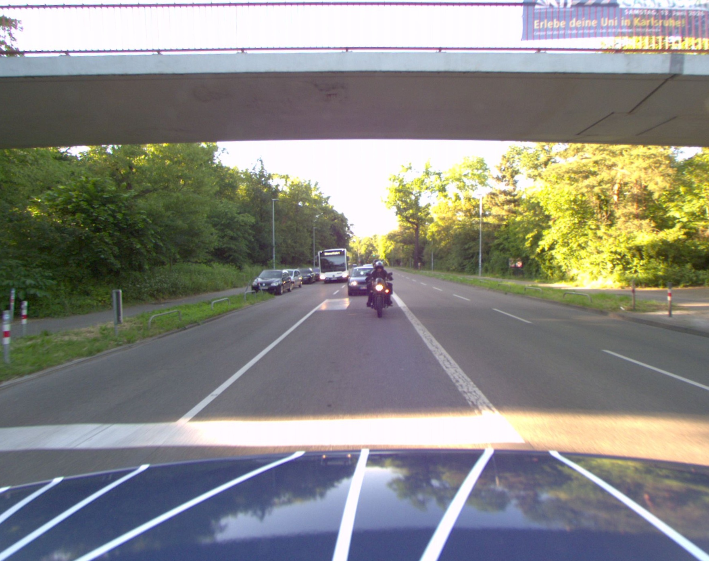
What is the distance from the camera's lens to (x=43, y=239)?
12.4 metres

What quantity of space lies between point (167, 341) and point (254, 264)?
85.9 feet

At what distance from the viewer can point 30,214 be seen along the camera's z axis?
1206cm

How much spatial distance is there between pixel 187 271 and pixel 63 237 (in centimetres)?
1222

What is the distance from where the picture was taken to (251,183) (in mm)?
47227

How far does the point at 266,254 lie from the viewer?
122 ft

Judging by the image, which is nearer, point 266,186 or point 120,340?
point 120,340

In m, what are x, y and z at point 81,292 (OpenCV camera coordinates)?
(-9.72, 0.39, 13.28)

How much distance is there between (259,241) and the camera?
3761cm

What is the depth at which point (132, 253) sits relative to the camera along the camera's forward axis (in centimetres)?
1468

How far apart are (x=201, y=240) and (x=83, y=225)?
185 inches

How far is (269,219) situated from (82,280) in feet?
111

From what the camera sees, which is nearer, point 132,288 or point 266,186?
point 132,288

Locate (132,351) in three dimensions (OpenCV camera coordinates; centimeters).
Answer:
(-478, 151, 805)

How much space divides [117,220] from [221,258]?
18525 millimetres

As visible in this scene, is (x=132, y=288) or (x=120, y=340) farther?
(x=132, y=288)

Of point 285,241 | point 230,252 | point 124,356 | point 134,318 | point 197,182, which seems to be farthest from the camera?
point 285,241

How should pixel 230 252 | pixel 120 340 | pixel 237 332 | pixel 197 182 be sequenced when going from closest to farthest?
pixel 120 340
pixel 237 332
pixel 197 182
pixel 230 252

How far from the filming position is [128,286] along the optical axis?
49.7 feet

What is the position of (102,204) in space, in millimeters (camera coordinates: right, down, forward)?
(-10012, -3008, 14641)

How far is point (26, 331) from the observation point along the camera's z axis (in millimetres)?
9950

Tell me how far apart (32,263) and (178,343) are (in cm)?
744

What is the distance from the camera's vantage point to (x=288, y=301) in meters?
17.8
